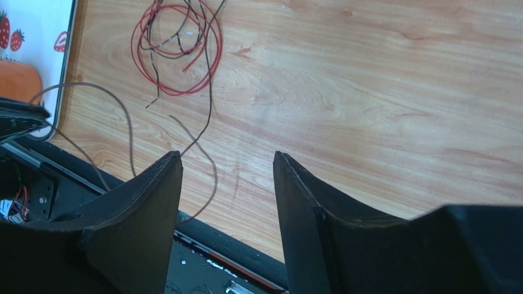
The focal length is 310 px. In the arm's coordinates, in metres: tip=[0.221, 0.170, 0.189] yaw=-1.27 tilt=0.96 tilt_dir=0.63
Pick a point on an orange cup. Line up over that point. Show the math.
Orange cup: at (4, 78)
Where the gripper would land: (303, 138)
Offset right in the picture: about -0.406 m
Offset up in the picture: about 0.084 m
Picture right, in the arm's axes = (cos(yaw), sin(yaw)) = (cos(-1.27), sin(-1.27)) = (0.296, -0.955)
Picture up, in the arm's axes = (-sin(yaw), cos(yaw)) = (0.955, 0.296)
Move = offset right * picture right + offset up * picture up = -0.406 * (0.296, -0.955) + 0.084 * (0.955, 0.296) = (-0.040, 0.413) m
New position = tip + move = (0.221, 0.170) + (-0.040, 0.413) = (0.181, 0.583) m
Distance to move = sqrt((-0.040)^2 + 0.413^2) = 0.415 m
Lined up before moving (within 0.02 m)? 0.415 >= 0.02, so no
